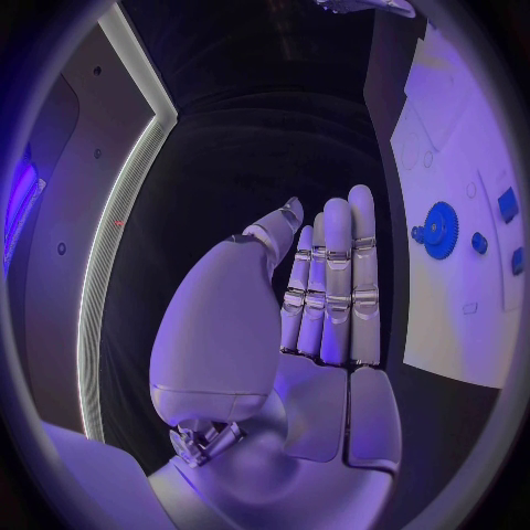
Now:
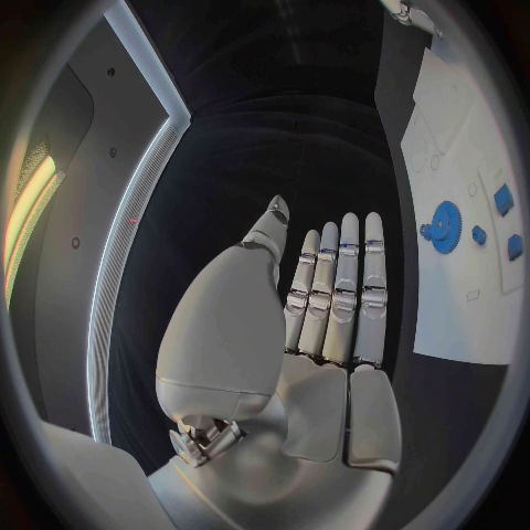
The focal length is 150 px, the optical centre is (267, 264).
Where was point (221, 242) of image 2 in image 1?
[206, 242]
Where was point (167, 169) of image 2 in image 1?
[153, 169]
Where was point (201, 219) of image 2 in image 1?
[186, 220]
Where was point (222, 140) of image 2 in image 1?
[208, 138]
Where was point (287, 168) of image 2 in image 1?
[273, 166]
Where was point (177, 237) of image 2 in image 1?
[162, 240]
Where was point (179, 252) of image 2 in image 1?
[164, 255]
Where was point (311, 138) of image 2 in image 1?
[299, 135]
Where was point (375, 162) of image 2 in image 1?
[364, 160]
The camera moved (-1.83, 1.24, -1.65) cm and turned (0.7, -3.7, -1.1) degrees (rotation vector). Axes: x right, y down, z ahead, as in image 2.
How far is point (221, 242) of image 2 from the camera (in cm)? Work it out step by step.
Same point in image 1: (206, 242)
Lens distortion: small
Corrected for the turn = (206, 242) rotated by (-0.7, 3.7, 1.1) degrees = (218, 243)
Shift in x = 218 - 221 = -3 px, too small to triangulate
Depth by eye ≈ 69.3 cm
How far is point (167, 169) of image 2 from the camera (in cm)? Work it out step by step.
Same point in image 1: (153, 169)
Lens distortion: too large to triangulate
Depth by eye ≈ 112.5 cm
